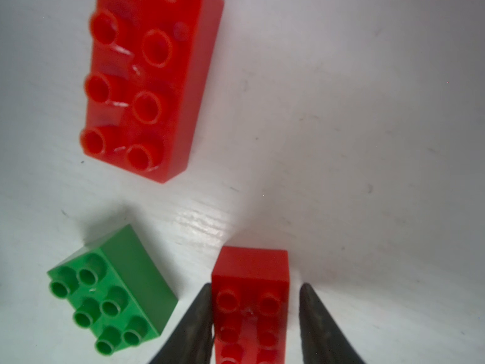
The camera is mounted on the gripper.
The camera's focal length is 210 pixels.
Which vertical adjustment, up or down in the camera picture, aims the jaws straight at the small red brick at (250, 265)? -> Up
